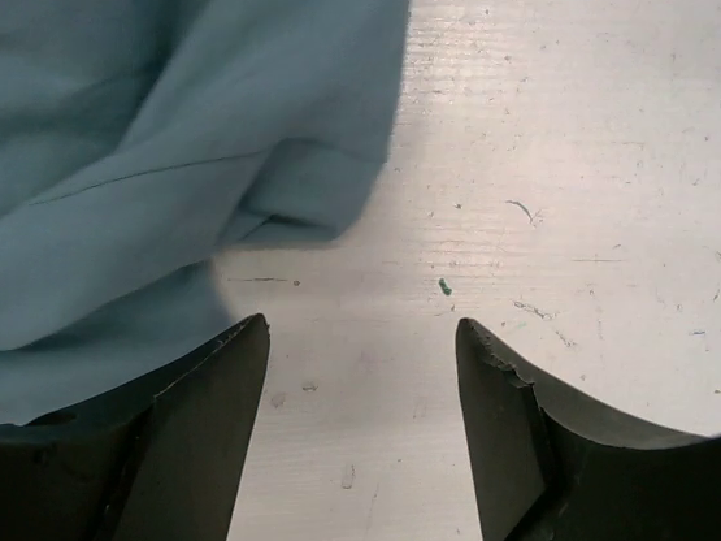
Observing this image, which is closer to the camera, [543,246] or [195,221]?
[195,221]

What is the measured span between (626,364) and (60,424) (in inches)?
9.11

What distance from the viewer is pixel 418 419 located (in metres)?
0.232

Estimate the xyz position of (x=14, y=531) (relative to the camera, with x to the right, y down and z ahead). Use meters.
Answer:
(-0.035, 0.027, 0.053)

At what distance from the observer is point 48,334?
19.3cm

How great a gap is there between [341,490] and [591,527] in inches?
7.77

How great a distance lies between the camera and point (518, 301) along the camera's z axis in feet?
0.716

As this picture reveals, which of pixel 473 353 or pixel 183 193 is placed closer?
pixel 473 353

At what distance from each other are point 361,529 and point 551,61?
227mm

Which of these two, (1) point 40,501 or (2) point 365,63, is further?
(2) point 365,63

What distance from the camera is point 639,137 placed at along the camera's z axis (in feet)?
0.658

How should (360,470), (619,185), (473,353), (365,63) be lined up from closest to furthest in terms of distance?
(473,353) → (365,63) → (619,185) → (360,470)

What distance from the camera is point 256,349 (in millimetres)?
142

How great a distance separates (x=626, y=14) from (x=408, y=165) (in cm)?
9.9

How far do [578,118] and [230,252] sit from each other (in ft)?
0.484

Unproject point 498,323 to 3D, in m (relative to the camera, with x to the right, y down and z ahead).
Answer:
(0.060, 0.023, 0.221)

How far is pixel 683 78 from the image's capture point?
0.195 meters

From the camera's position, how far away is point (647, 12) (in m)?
0.187

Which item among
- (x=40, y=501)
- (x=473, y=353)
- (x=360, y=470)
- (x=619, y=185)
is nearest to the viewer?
(x=40, y=501)

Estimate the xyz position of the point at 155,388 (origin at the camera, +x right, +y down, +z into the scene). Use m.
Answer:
(-0.037, 0.021, 0.092)

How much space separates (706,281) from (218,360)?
8.59 inches

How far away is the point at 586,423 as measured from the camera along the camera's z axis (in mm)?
75

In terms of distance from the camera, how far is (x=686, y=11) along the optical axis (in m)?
0.187
